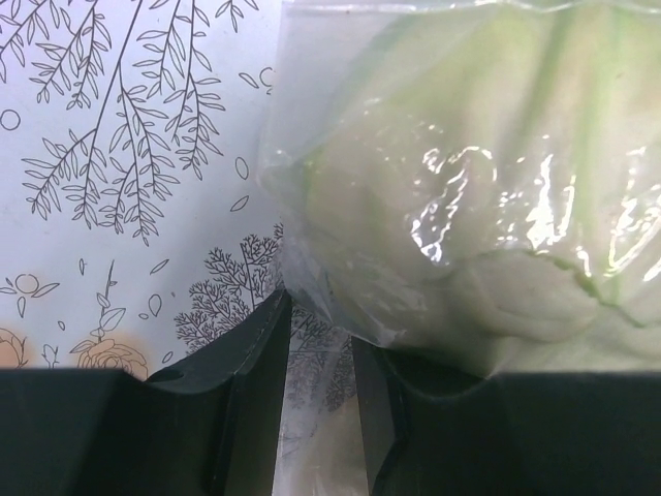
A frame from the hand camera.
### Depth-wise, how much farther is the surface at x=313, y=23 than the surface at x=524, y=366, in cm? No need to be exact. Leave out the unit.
3

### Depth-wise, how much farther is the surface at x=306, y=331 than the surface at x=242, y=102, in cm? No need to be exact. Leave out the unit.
3

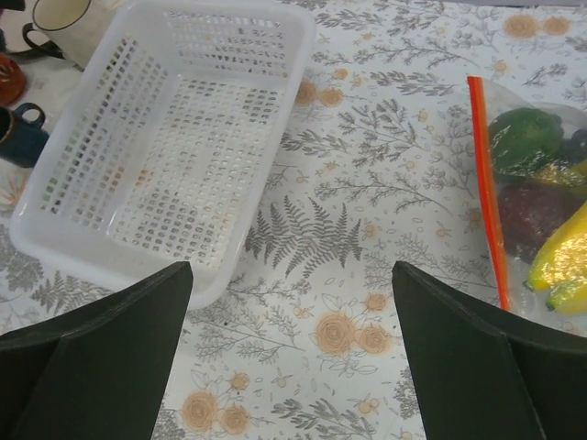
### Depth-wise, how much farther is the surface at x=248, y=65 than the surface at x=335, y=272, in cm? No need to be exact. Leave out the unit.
8

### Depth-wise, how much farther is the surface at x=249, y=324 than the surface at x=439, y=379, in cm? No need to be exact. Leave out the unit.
31

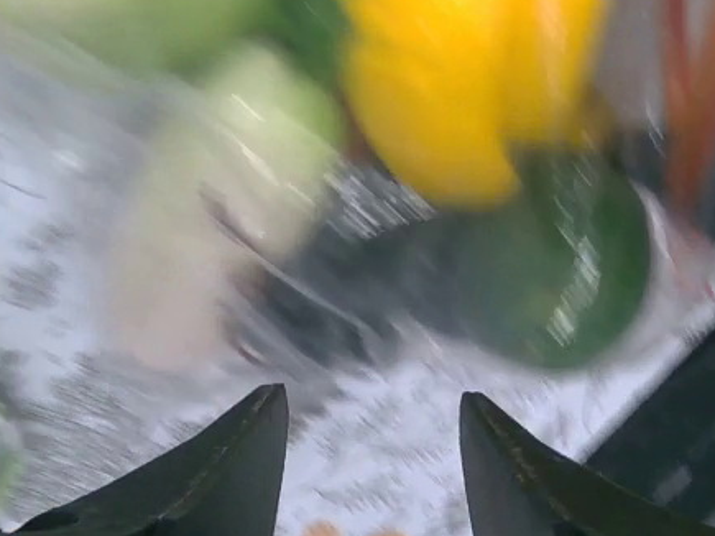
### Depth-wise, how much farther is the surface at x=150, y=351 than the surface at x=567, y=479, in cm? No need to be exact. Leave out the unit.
18

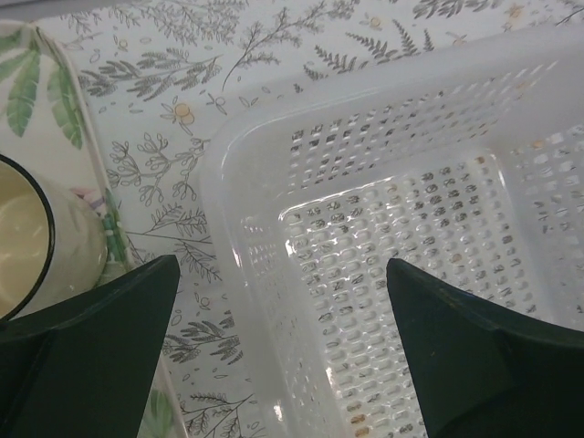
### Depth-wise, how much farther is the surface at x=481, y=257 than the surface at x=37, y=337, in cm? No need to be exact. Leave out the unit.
22

